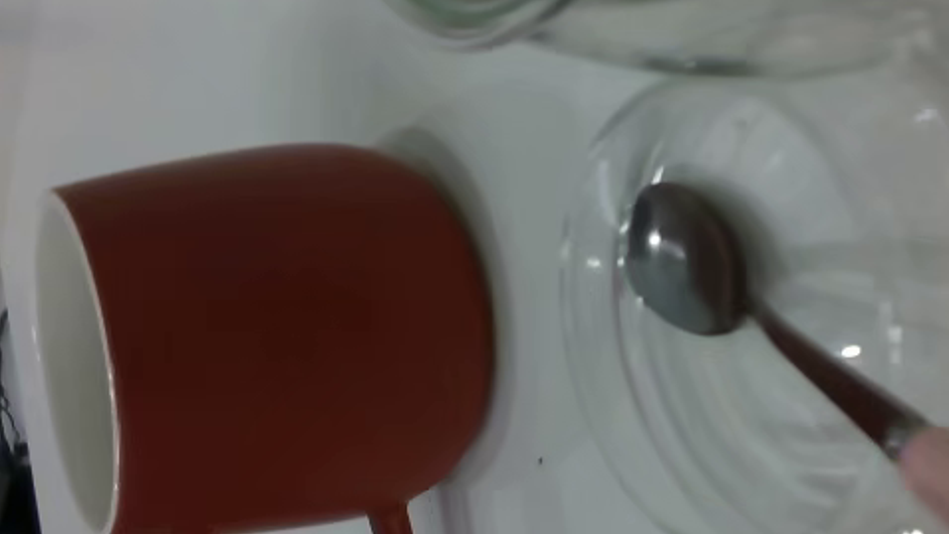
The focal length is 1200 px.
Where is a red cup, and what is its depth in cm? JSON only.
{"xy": [265, 330], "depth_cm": 25.0}
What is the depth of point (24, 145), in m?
0.733
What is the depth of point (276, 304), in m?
0.252
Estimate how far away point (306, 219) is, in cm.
26.4
